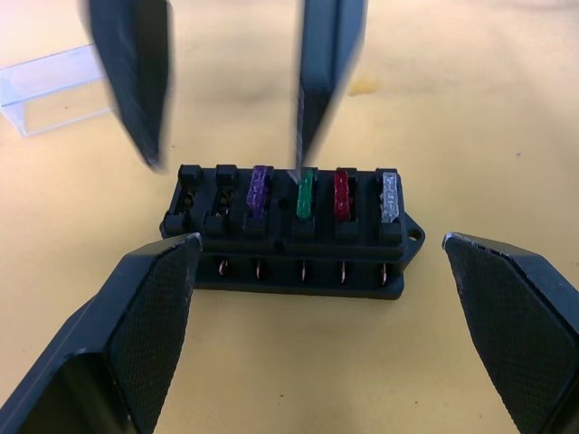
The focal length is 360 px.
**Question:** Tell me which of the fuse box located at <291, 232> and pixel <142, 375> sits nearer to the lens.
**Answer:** pixel <142, 375>

